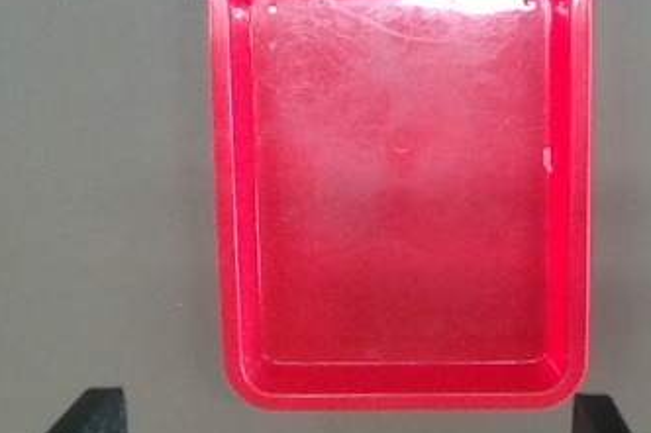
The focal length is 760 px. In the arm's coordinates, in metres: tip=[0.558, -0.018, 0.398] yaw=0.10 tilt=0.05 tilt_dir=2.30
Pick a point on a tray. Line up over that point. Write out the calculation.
Tray: at (404, 87)
Where the gripper would land: (404, 175)
Offset right in the image ≈ 0.001 m
Offset up in the image ≈ 0.065 m
Image right, in the arm's axes = (cos(yaw), sin(yaw)) = (cos(0.10), sin(0.10)) = (0.995, 0.100)
Image up, in the arm's axes = (-sin(yaw), cos(yaw)) = (-0.100, 0.995)
Move = offset right × image right + offset up × image up = 0.001 × (0.995, 0.100) + 0.065 × (-0.100, 0.995) = (-0.006, 0.065) m
New position = tip + move = (0.558, -0.018) + (-0.006, 0.065) = (0.552, 0.047) m
Distance to move = √((-0.006)² + 0.065²) = 0.065 m
Lined up already (within 0.02 m)? 0.065 ≥ 0.02, so no
